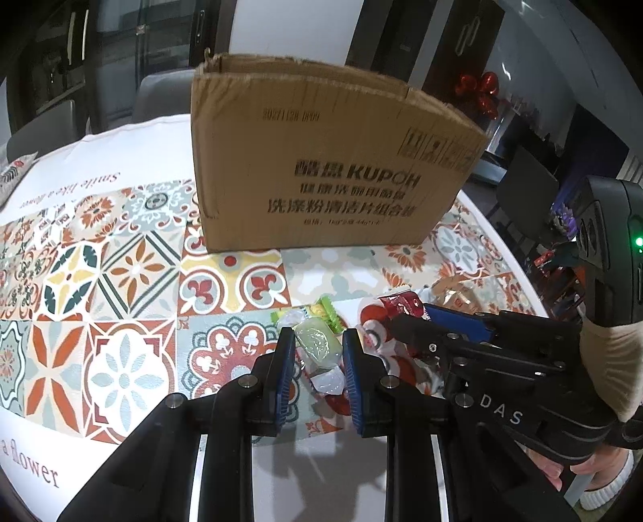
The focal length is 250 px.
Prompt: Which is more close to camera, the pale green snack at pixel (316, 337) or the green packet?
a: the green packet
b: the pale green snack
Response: b

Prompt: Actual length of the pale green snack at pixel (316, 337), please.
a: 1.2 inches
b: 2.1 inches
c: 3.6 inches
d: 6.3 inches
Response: a

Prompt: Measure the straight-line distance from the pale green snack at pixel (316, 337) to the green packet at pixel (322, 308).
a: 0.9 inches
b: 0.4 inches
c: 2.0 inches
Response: c

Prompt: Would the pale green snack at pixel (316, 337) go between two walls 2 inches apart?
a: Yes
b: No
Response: a

